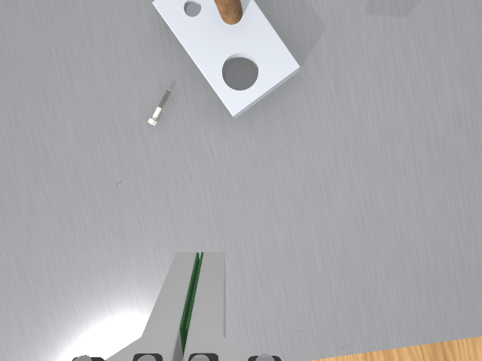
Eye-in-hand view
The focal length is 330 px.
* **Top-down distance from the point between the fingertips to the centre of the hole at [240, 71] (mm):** 86
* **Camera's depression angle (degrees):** 81
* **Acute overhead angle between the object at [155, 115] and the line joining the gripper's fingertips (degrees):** 58
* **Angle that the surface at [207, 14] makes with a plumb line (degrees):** 90
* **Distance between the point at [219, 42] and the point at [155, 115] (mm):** 56
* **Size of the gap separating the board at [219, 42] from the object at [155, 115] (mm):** 21
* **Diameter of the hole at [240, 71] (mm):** 20
